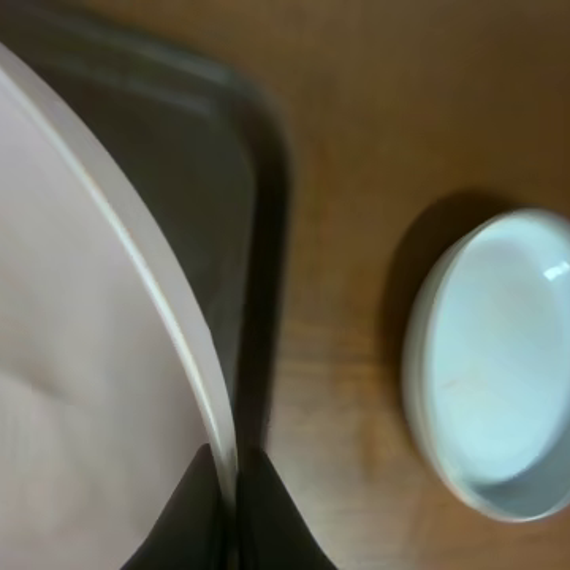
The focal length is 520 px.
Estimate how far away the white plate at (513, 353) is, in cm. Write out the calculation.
True span: about 18.5 cm
Edge pixels: (513, 212), (513, 520)
Apparent span = 520 - 212 = 308 px
Depth = focal length * true span / apparent span = 520 * 18.5 / 308 = 31.2 cm
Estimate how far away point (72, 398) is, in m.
0.109
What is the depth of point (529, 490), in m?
0.327
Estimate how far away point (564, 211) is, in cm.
37.1
